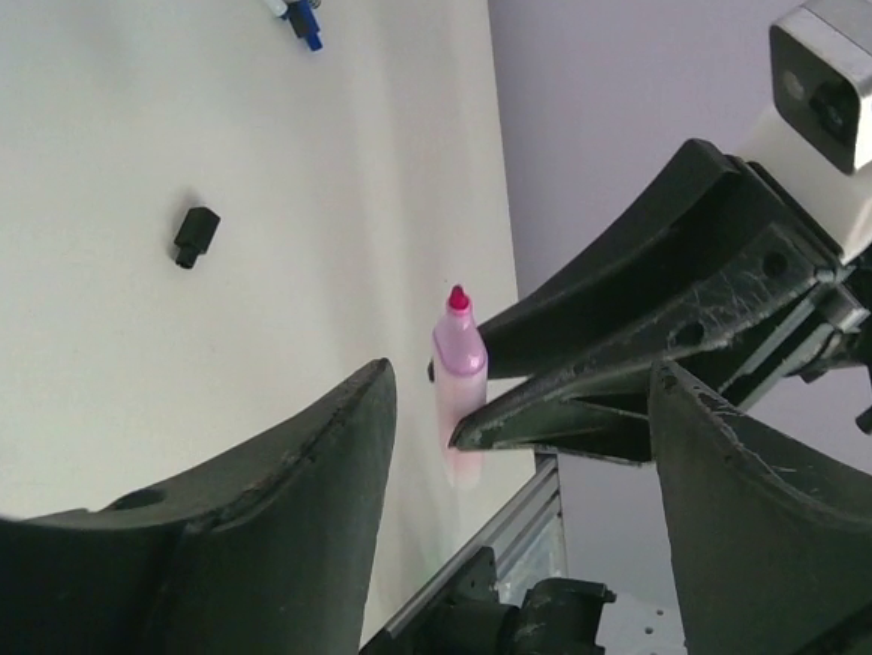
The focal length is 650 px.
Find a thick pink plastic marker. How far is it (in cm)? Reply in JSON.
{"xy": [461, 362], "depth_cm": 18.8}
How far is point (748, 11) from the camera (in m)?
0.684
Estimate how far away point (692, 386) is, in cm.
12.2
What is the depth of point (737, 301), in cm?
19.7
